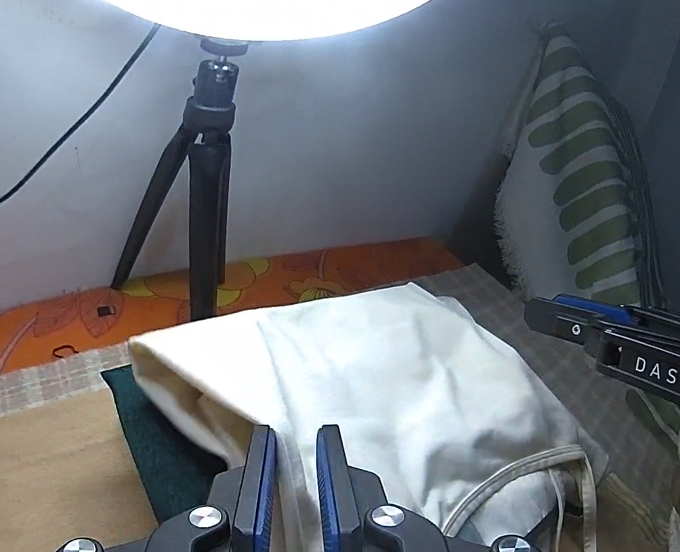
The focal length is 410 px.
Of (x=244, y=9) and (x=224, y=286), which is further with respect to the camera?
(x=224, y=286)

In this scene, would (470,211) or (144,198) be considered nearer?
(144,198)

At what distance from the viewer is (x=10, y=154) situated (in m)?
0.20

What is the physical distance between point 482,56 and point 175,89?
0.39 meters

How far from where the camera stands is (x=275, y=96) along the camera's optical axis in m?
0.33

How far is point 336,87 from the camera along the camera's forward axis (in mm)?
363

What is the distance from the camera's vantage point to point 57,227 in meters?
0.26

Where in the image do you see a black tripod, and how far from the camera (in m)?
[204, 181], 0.253 m

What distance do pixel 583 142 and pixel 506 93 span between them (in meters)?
0.13

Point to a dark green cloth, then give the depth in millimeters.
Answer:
[163, 449], 151 millimeters

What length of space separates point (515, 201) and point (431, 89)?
22.3 centimetres

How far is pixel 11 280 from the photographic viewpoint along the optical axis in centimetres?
25.2

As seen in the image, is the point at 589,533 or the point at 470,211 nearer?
the point at 589,533

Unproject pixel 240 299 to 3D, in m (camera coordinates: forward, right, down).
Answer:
(0.361, -0.088, 0.021)

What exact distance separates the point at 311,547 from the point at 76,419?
17.1 centimetres

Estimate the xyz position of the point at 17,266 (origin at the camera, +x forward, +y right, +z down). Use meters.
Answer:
(0.251, -0.250, -0.016)

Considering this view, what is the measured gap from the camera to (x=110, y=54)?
0.709ft

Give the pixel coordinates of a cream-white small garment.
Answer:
(391, 382)

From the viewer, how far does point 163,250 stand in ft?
1.09

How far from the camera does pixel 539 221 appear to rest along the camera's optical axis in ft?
1.80
